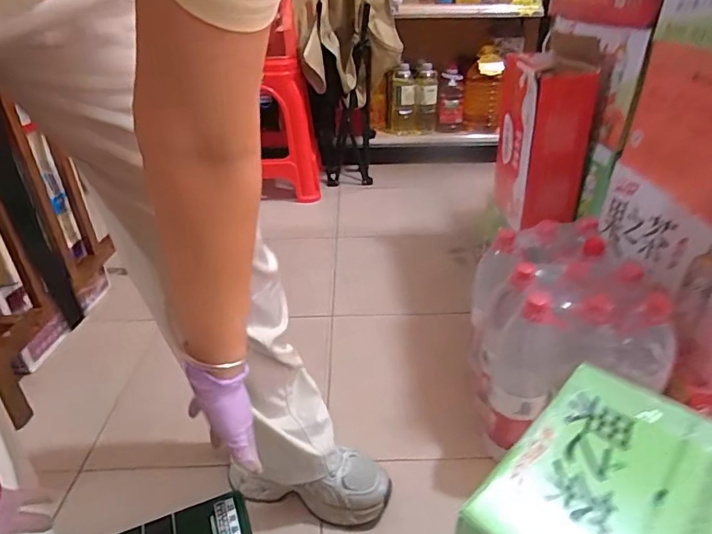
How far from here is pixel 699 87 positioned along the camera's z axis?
76.4cm

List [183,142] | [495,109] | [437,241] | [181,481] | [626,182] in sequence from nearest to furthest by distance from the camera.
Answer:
[183,142], [181,481], [626,182], [437,241], [495,109]

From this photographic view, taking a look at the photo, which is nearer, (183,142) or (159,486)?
(183,142)

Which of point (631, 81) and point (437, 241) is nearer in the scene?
point (631, 81)

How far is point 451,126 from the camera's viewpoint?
2.303 m

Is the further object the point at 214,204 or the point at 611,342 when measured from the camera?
the point at 611,342

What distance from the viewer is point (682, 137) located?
806 millimetres

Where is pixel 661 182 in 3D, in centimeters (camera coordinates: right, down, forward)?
(54.7, -15.2, 83.9)

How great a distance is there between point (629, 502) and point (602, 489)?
0.027 metres

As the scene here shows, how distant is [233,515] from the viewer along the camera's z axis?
21.39 inches

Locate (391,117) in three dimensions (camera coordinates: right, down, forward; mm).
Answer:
(164, -692, 2202)

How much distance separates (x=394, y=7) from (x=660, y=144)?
1.448 m

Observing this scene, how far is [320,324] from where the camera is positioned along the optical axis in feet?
3.668

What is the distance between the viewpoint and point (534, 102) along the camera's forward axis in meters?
0.964

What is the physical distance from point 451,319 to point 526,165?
1.236ft

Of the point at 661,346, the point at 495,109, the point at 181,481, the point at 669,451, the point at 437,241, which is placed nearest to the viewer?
the point at 669,451

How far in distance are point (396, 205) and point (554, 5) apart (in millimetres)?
811

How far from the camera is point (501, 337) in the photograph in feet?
2.519

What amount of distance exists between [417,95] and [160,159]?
6.594 ft

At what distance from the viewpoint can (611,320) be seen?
65.7 cm

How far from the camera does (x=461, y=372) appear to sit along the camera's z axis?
963 mm

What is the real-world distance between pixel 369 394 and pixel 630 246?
0.586 metres

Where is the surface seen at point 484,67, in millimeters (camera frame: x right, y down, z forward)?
(619, -959, 2281)
